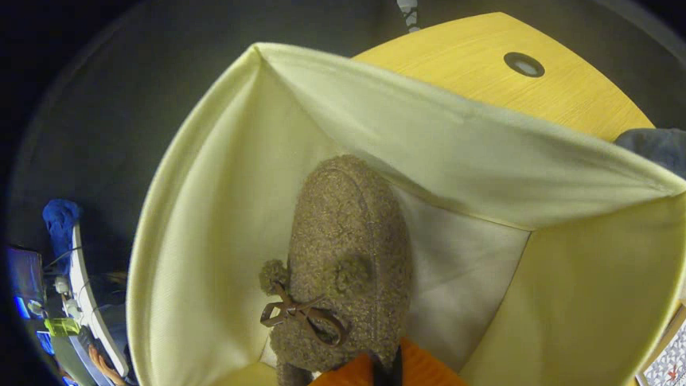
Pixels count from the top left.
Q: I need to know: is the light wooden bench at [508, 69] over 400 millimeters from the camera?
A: No
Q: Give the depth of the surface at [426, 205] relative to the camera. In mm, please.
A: The surface at [426, 205] sits about 226 millimeters away.
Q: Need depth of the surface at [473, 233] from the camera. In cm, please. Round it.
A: About 21 centimeters.
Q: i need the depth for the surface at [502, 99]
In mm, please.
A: Roughly 255 millimeters from the viewpoint.
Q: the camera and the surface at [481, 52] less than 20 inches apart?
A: Yes
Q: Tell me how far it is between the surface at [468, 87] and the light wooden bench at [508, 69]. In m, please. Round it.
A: approx 0.08 meters
